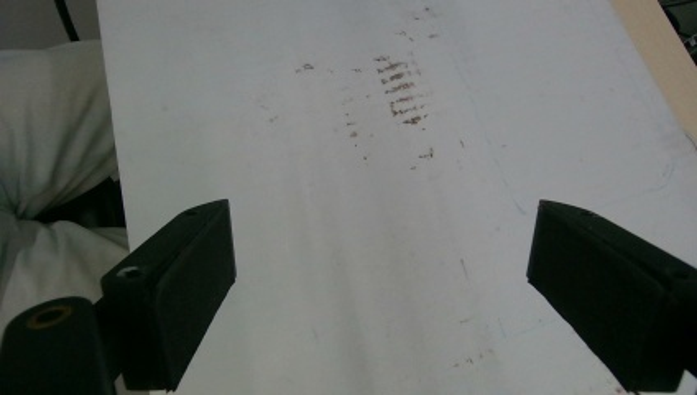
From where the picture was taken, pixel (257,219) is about 0.27 m away.
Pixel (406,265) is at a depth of 0.27 m.
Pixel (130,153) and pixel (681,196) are 0.47 m apart.
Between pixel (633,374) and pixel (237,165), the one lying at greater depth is pixel (237,165).
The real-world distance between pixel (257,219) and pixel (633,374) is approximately 0.24 m.
